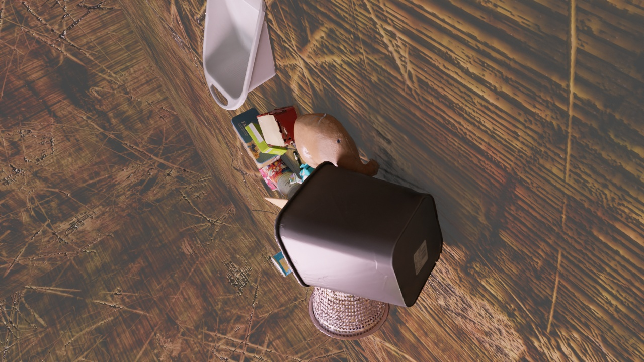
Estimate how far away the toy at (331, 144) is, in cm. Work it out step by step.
Edge pixels: (298, 151), (378, 163)
Real size across the view ≈ 16.1 cm
Apparent size = √((378 - 298)² + (163 - 151)²) = 81 px
Focal length ≈ 460 px
Distance = focal length × real size / apparent size = 460 × 16.1 / 81 = 91.4 cm
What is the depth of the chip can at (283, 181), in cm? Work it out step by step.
Edge pixels: (261, 168), (290, 198)
Real size across the view ≈ 12.9 cm
Apparent size = √((290 - 261)² + (198 - 168)²) = 42 px
Distance = focal length × real size / apparent size = 460 × 12.9 / 42 = 141.3 cm
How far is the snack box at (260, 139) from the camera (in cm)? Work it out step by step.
Edge pixels: (245, 126), (280, 155)
Real size across the view ≈ 12.6 cm
Apparent size = √((280 - 245)² + (155 - 126)²) = 45 px
Distance = focal length × real size / apparent size = 460 × 12.6 / 45 = 128.8 cm
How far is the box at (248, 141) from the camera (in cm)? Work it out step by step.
Edge pixels: (242, 112), (268, 164)
Real size across the view ≈ 17.4 cm
Apparent size = √((268 - 242)² + (164 - 112)²) = 58 px
Distance = focal length × real size / apparent size = 460 × 17.4 / 58 = 138.0 cm
